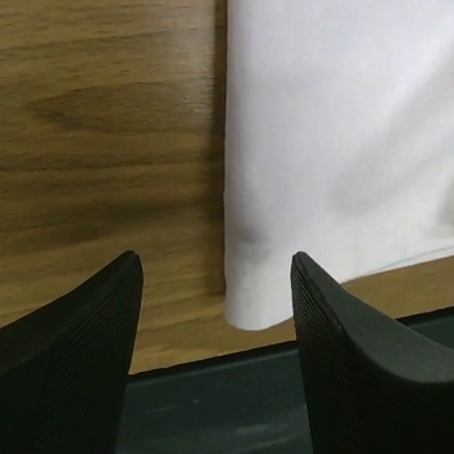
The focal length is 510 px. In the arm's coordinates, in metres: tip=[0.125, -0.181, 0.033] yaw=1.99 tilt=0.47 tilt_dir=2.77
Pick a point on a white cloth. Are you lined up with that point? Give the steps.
White cloth: pixel (437, 41)
Where the gripper would land: (189, 221)
Gap right in the picture ≈ 0.085 m
Gap up in the picture ≈ 0.052 m
Picture right, in the arm's axes = (cos(yaw), sin(yaw)) = (cos(1.99), sin(1.99)) = (-0.407, 0.913)
Picture up, in the arm's axes = (-sin(yaw), cos(yaw)) = (-0.913, -0.407)
Move = gap right × picture right + gap up × picture up = 0.085 × (-0.407, 0.913) + 0.052 × (-0.913, -0.407) = (-0.082, 0.056) m
New position = tip + move = (0.125, -0.181) + (-0.082, 0.056) = (0.043, -0.125) m
Distance to move = √((-0.082)² + 0.056²) = 0.099 m
Lined up (within 0.02 m)? 0.099 ≥ 0.02, so no
